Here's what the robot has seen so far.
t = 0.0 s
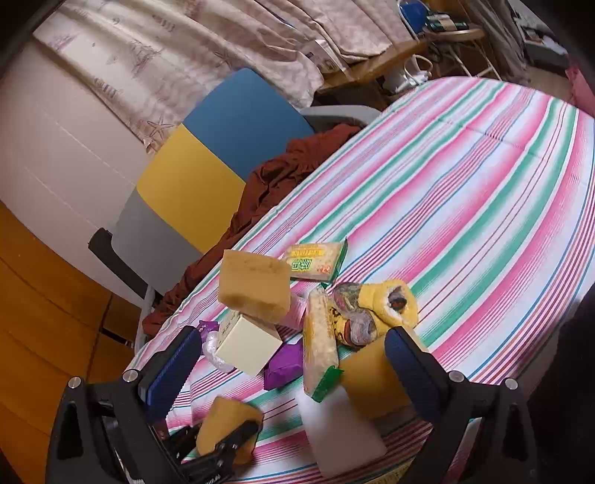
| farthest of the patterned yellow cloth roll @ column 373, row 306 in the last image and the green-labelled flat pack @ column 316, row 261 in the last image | the green-labelled flat pack |
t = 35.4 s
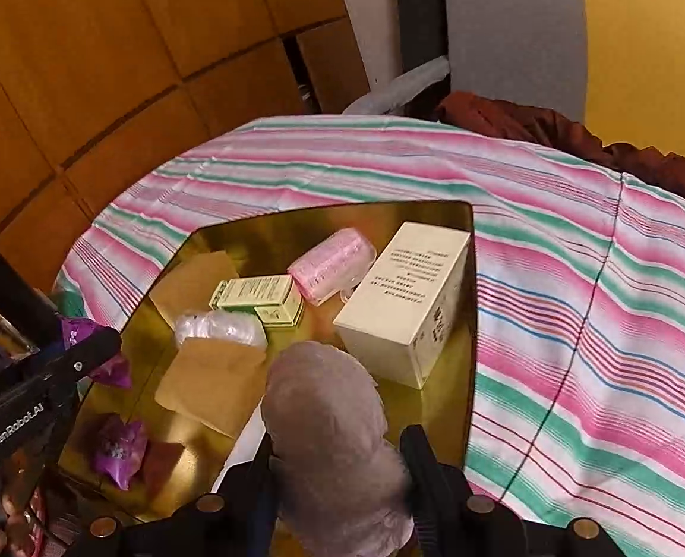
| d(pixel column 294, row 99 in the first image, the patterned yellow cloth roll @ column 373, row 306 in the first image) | 1.085 m |
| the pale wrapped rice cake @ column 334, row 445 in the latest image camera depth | 0.091 m |
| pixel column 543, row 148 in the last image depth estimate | 0.391 m |
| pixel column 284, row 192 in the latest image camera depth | 0.459 m |
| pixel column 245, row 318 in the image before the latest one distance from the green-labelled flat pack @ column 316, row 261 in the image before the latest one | 0.117 m |
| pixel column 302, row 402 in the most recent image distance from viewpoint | 0.095 m |
